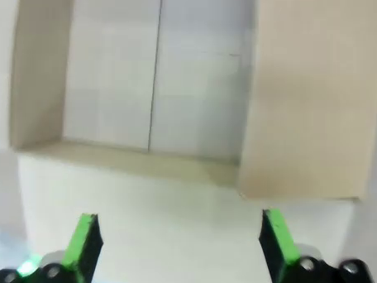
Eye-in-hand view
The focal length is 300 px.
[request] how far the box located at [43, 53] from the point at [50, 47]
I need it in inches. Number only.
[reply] 0.5
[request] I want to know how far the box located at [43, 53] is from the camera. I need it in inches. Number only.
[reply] 12.4
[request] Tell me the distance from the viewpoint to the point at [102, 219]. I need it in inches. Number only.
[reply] 11.4
